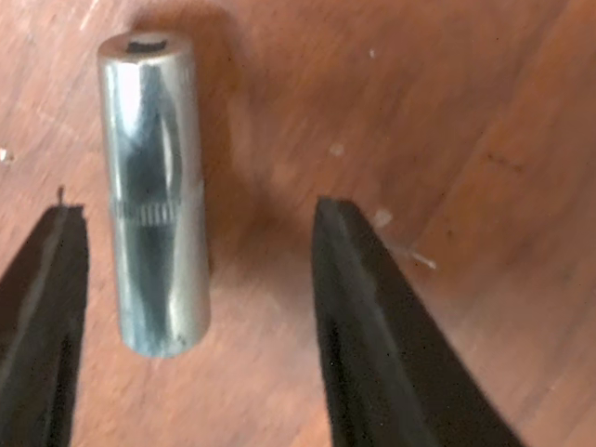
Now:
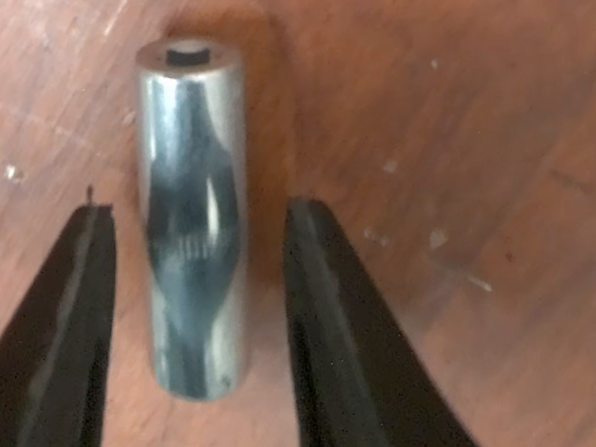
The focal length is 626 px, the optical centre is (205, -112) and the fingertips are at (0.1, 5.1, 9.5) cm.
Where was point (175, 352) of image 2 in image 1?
[139, 312]
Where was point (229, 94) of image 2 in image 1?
[179, 78]
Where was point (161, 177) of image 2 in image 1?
[120, 153]
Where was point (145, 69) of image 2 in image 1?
[106, 57]
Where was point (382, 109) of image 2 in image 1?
[326, 95]
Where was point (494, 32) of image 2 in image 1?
[426, 23]
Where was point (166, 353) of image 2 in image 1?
[132, 314]
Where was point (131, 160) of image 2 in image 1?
[103, 142]
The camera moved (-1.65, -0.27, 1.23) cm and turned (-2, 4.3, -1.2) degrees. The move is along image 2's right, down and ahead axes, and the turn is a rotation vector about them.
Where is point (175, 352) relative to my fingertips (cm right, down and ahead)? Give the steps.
Same point in image 1: (139, 312)
Lens distortion: small
Without the rotation = (139, 312) rotated by (2, -4.3, 1.2) degrees = (84, 283)
Parallax in x = 84 - 175 = -91 px
Pixels from centre = 84 - 205 = -121 px
Depth = (focal length × move right - pixels from centre × move ahead) / parallax = (626 × (-1.65) - (-121) × 1.23) / (-91) = (-1032.9 - (-148.83)) / (-91) = -884.07 / (-91) = 9.7 cm
Right of the camera ≈ -0.5 cm
Down from the camera ≈ 6.7 cm
Offset = (right, down, depth) - fingertips = (-0.5, 6.7, 9.7) - (0.1, 5.1, 9.5) = (-0.6, 1.6, 0.2) cm
If I closed now, would that point be between the fingertips? maybe
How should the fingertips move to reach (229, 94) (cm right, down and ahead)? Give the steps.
Same point in image 1: (179, 78)
Lens distortion: small
Without the rotation = (179, 78) rotated by (2, -4.3, 1.2) degrees = (128, 54)
Parallax in x = 128 - 229 = -101 px
Pixels from centre = 128 - 205 = -77 px
Depth = (focal length × move right - pixels from centre × move ahead) / parallax = (626 × (-1.65) - (-77) × 1.23) / (-101) = (-1032.9 - (-94.71)) / (-101) = -938.19 / (-101) = 9.3 cm
Right of the camera ≈ 0.4 cm
Down from the camera ≈ 2.8 cm
Offset = (right, down, depth) - fingertips = (0.4, 2.8, 9.3) - (0.1, 5.1, 9.5) = (0.3, -2.3, -0.2) cm
If I closed now, would that point be between the fingertips? no
